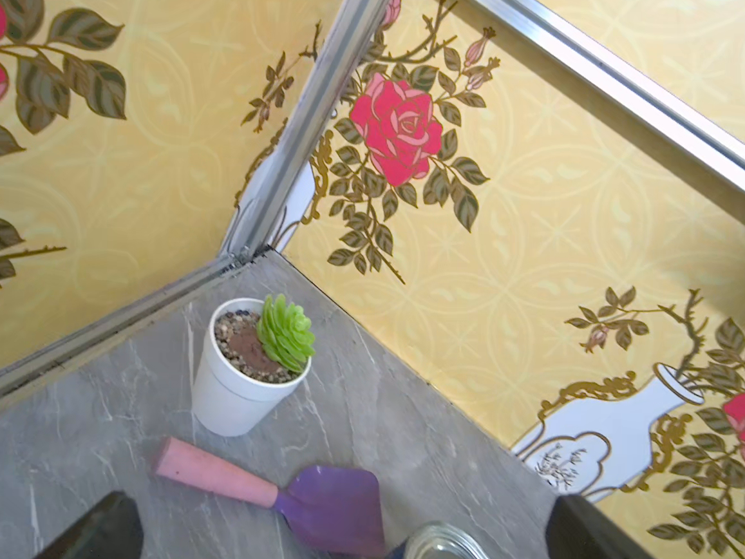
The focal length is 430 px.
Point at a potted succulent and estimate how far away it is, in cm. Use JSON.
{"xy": [258, 337], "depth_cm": 35.3}
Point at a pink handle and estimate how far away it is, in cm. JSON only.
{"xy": [189, 465], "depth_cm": 31.9}
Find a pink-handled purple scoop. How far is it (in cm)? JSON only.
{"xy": [327, 503], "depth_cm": 37.8}
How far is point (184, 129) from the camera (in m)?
0.39
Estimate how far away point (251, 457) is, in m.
0.39
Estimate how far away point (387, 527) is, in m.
0.41
